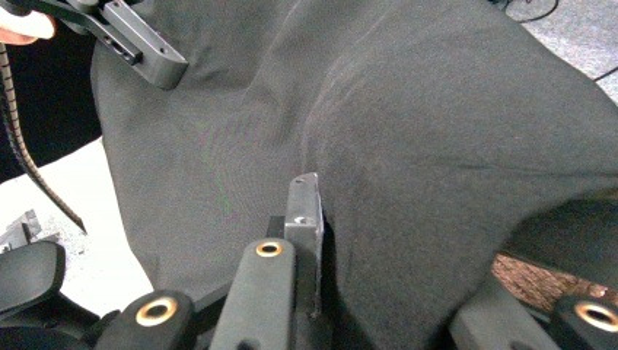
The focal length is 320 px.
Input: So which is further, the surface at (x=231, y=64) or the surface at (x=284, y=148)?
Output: the surface at (x=231, y=64)
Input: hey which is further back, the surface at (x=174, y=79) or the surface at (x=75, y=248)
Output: the surface at (x=75, y=248)
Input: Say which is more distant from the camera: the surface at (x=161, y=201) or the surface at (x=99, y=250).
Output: the surface at (x=99, y=250)
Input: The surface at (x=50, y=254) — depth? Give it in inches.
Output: 17.6 inches
